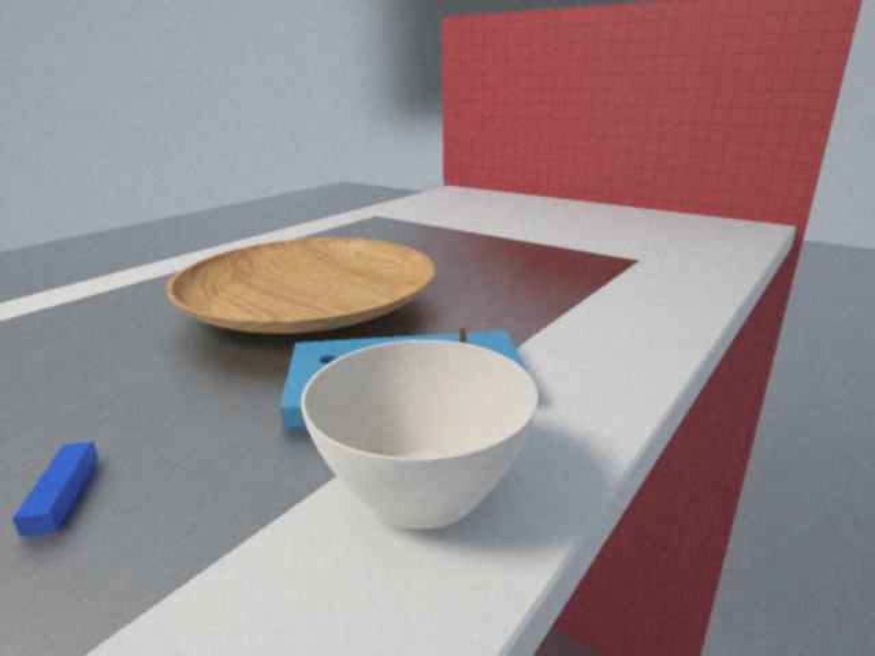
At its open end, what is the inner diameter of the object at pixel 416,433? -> Around 0.105 m
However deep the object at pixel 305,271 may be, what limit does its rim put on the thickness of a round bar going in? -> Around 0.223 m
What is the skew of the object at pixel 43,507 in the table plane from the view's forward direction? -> Around 10°
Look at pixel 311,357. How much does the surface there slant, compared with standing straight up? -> Around 90°
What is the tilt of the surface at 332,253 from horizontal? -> Around 33°
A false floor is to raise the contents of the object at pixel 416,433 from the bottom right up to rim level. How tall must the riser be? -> Around 0.055 m
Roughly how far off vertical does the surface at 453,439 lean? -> Around 32°
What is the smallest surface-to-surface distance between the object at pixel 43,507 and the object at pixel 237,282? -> Around 0.132 m
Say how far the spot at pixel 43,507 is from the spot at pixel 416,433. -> Around 0.177 m
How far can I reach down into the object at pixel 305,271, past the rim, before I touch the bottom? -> Around 0.022 m
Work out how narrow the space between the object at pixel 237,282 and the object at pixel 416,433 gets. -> Around 0.121 m
